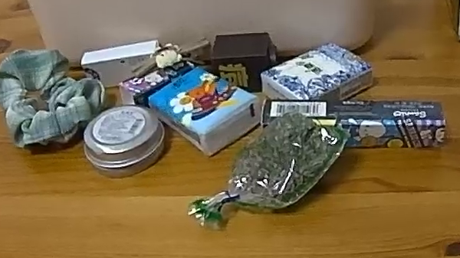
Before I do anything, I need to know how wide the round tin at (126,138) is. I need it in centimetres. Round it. 5 centimetres
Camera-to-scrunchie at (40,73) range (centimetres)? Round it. 39 centimetres
